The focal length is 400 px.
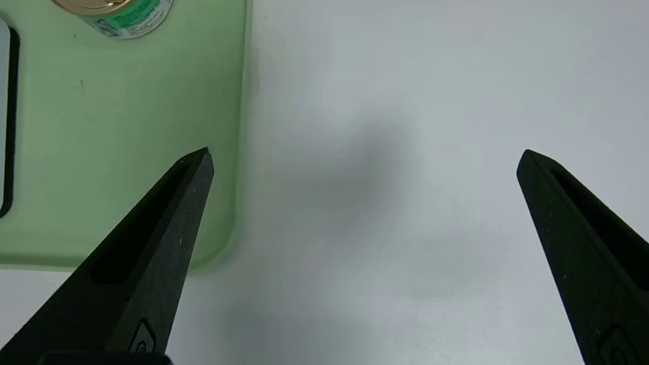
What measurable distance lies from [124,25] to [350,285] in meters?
0.206

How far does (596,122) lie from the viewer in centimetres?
25.0

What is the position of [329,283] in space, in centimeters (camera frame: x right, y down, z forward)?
(0.3, 6.0, 23.9)

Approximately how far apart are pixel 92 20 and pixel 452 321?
272 millimetres

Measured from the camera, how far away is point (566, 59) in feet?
0.843

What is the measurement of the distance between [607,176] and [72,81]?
0.341 m

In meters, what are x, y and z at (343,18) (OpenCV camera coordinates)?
(0.012, -0.107, 0.264)

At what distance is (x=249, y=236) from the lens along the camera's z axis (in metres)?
0.243

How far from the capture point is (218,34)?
26.2 centimetres

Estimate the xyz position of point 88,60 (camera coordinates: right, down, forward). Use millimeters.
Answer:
(-152, -79, 260)

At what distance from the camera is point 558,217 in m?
0.102

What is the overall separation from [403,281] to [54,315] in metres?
0.195

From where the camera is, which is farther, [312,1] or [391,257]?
[312,1]

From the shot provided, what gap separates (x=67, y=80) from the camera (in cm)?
25.9

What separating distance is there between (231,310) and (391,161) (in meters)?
0.131

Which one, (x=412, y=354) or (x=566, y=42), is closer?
(x=412, y=354)

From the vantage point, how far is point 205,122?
0.830ft

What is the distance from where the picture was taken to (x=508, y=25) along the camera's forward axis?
26.1 centimetres

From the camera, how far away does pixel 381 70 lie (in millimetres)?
258

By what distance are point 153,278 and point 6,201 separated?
228mm

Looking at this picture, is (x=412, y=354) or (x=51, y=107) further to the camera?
(x=51, y=107)
